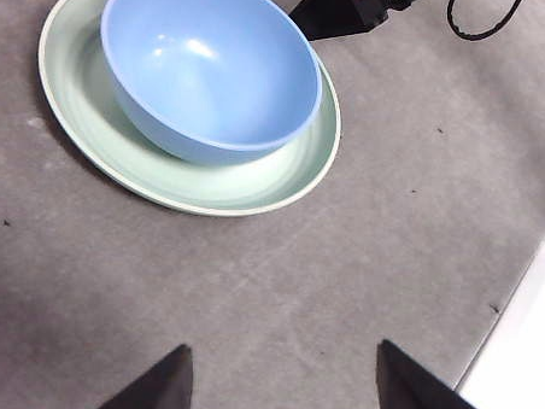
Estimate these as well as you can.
Question: In terms of depth, which comes first from the camera: the green plate at 253,185 or pixel 287,370?
Answer: pixel 287,370

Question: Could you tell me how far apart the blue bowl at 212,65 and pixel 13,174 really are?
Answer: 15.9 centimeters

Question: For this image, is pixel 138,136 less than 61 centimeters away from the camera?
Answer: yes

Question: So how far away from us is the blue bowl at 212,65 in this picture?
Answer: 40.2 centimeters

Question: What's the depth of pixel 531,173 in this frame?
Answer: 50.0 centimeters

Question: Distance from camera: which is greater, pixel 13,174 or pixel 195,34?
Answer: pixel 195,34

Question: Give me the range from the camera to pixel 123,202.
Answer: 33.0 centimeters

